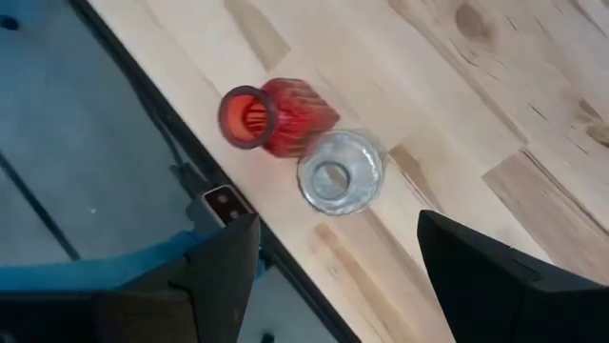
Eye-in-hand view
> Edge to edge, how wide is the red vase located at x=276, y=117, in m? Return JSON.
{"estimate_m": 0.058}
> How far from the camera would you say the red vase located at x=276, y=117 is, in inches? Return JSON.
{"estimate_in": 7.3}
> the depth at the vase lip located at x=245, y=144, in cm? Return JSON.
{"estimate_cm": 18.5}
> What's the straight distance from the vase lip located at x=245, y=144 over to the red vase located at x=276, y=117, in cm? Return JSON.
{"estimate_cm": 2.4}
